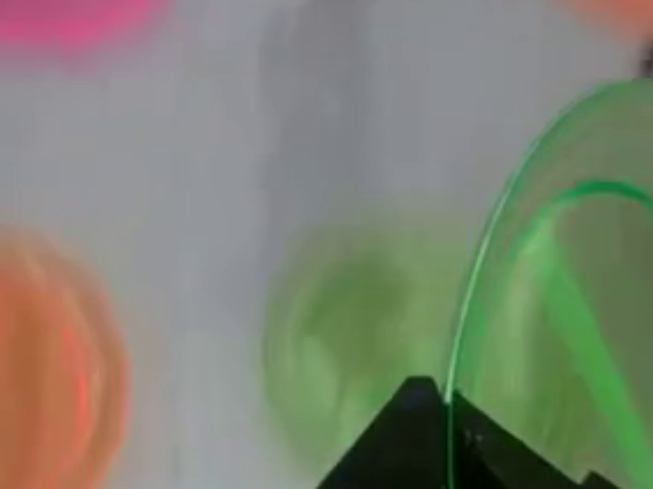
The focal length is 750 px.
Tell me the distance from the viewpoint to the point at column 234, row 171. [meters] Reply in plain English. The depth at the point at column 234, row 171 is 0.386 meters.
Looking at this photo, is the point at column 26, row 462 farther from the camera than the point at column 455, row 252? no
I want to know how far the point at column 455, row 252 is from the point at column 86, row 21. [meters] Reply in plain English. The actual distance between the point at column 455, row 252 and the point at column 86, row 21 is close to 0.239 meters.
